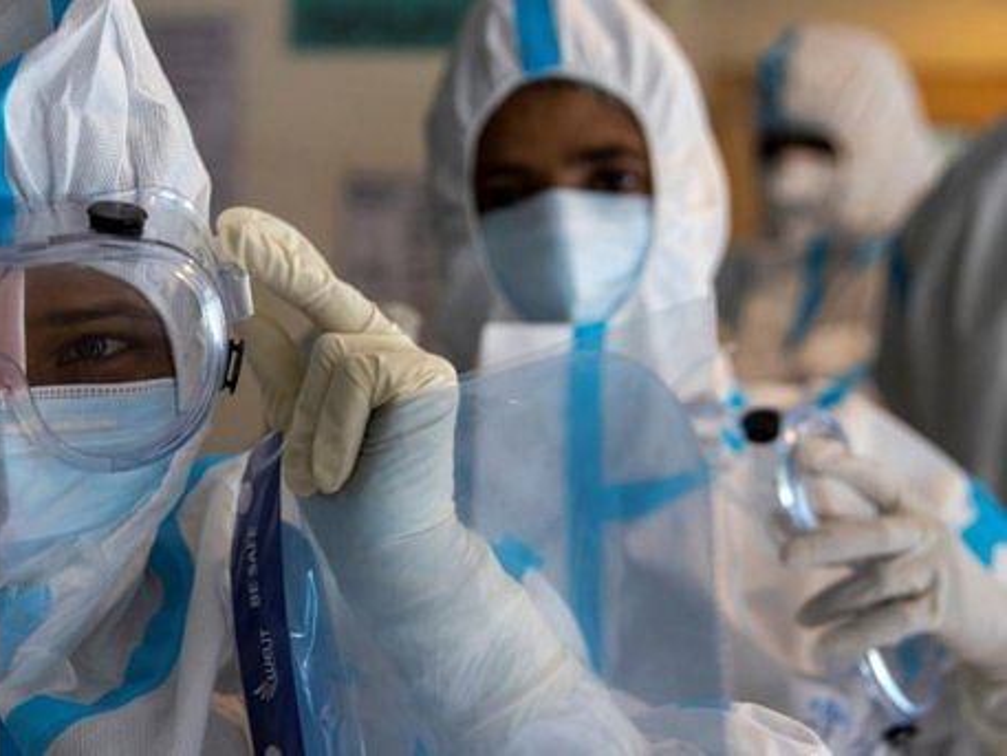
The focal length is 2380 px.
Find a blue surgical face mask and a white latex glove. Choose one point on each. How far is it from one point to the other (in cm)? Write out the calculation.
Blue surgical face mask: pixel (5, 472), depth ≈ 81.6 cm
White latex glove: pixel (333, 355), depth ≈ 83.0 cm
Offset in the image plane ≈ 12.0 cm
Depth offset = 83.0 − 81.6 = 1.4 cm
Straight-line distance = √(offset in the image plane² + depth offset²) = √(12.0² + 1.4²) = 12.1 cm
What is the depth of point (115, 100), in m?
0.85
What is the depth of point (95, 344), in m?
0.84
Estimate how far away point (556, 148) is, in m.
1.19
